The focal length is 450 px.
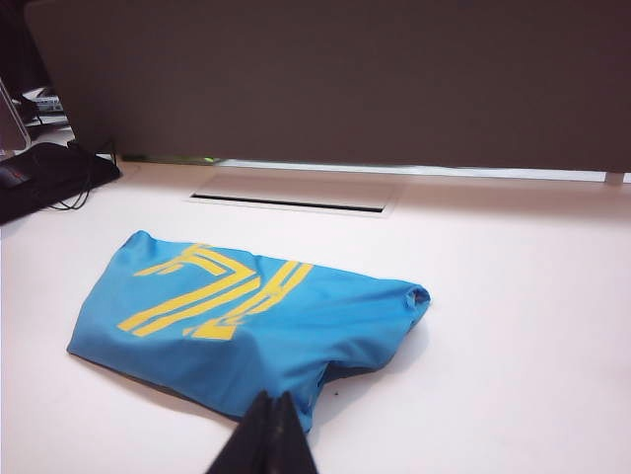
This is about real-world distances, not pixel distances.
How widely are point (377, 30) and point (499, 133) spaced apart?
0.762 feet

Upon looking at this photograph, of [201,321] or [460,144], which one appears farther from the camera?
[460,144]

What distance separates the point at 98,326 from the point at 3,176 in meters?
0.710

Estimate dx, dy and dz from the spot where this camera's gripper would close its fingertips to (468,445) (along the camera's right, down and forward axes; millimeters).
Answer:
(125, 128, 259)

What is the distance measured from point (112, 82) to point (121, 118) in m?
0.080

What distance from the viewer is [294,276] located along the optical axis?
56.5 centimetres

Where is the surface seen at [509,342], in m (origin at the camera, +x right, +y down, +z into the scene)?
(0.184, 0.104, 0.440)

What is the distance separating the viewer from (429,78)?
2.127 ft

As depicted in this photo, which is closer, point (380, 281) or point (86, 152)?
point (380, 281)

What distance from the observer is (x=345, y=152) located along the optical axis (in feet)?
2.567

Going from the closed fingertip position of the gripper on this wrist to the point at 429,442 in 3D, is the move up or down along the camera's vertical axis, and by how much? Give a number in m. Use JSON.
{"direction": "down", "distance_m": 0.128}

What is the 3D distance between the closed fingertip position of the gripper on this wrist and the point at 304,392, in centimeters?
29.4

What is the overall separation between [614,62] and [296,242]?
468mm

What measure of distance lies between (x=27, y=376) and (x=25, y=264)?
11.05 inches

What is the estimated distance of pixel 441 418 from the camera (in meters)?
0.379

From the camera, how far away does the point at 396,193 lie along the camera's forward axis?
73.9 centimetres

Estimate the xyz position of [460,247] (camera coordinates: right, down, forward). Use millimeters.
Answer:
(182, 15, 584)

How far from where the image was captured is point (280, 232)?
0.678 m

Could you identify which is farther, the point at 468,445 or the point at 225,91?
the point at 225,91

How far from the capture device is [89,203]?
0.867 meters

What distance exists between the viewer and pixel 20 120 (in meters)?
1.110

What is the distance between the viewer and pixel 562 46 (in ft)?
1.854

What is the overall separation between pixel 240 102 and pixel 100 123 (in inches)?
14.55

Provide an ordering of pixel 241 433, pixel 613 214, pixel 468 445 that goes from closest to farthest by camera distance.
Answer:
pixel 241 433 → pixel 468 445 → pixel 613 214

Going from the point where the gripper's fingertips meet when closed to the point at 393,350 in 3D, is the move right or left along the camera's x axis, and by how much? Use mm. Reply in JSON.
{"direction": "right", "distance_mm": 77}

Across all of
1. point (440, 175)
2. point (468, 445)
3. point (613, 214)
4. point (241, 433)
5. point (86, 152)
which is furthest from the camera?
point (86, 152)

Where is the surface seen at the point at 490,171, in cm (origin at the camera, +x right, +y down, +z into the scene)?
(28.3, -10.7, 75.1)
